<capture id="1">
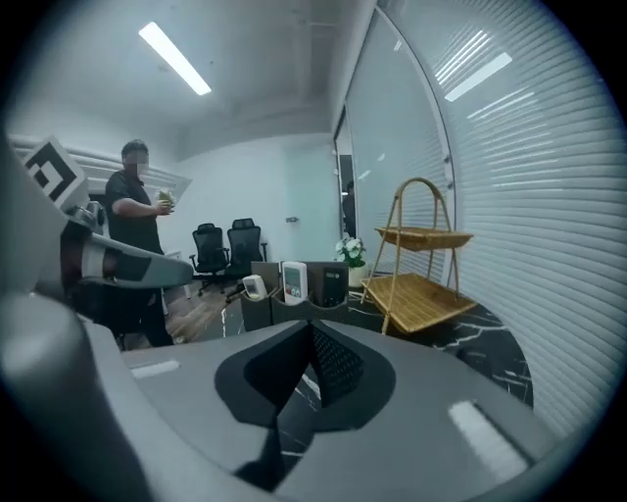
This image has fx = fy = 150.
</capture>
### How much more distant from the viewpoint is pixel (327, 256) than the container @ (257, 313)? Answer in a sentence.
Pixel (327, 256) is farther from the camera than the container @ (257, 313) by 216.9 cm.

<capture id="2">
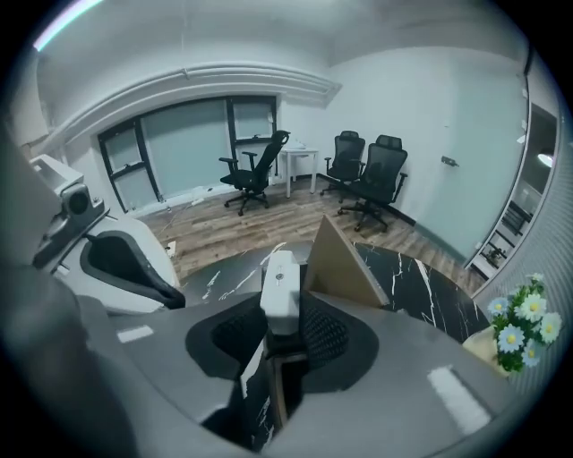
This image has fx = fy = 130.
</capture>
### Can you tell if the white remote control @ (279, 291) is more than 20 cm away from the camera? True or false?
False

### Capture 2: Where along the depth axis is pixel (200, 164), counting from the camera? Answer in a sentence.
The range from the camera to pixel (200, 164) is 218.3 cm.

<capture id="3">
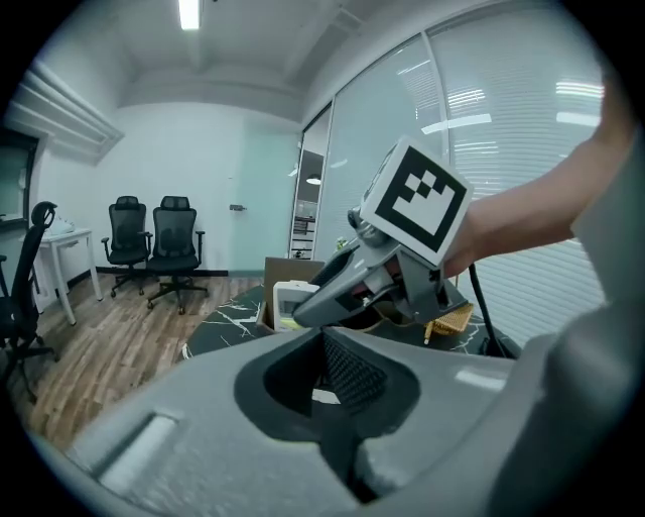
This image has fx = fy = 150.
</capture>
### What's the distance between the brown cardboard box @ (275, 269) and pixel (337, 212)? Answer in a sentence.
The vector from the brown cardboard box @ (275, 269) to pixel (337, 212) has a length of 107.7 cm.

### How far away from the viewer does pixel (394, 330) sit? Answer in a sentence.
The distance between the lens and pixel (394, 330) is 19.2 cm.

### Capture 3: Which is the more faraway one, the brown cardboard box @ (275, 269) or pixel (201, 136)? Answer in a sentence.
Of the brown cardboard box @ (275, 269) and pixel (201, 136), the one farther from the camera is pixel (201, 136).

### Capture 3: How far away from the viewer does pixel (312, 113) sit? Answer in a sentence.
The estimated depth of pixel (312, 113) from the camera is 167.7 cm.

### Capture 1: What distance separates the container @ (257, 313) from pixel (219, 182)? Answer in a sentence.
As the crow flies, the container @ (257, 313) to pixel (219, 182) is 280.1 cm.

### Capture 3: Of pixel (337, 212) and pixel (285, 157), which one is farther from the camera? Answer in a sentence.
Given pixel (285, 157) and pixel (337, 212), the farther one from the lens is pixel (285, 157).

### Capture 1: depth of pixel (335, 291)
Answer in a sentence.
The camera is separated from pixel (335, 291) by 30.0 cm.

